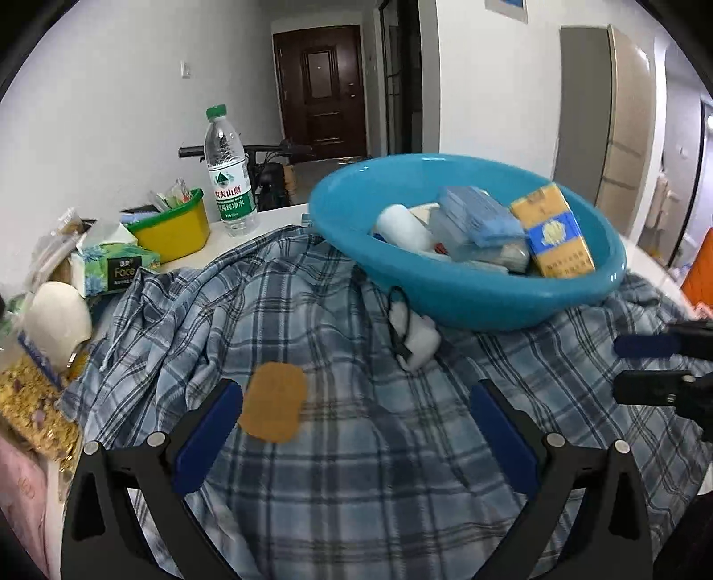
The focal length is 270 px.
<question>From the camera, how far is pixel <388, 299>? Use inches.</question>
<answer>~9.3 in</answer>
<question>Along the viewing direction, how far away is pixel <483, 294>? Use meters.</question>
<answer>~0.147 m</answer>
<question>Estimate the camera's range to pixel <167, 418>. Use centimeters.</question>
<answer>~15.8 cm</answer>
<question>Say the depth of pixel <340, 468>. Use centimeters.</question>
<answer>~16.2 cm</answer>
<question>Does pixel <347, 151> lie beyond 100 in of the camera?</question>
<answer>yes</answer>
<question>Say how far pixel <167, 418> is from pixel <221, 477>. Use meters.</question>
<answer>~0.061 m</answer>
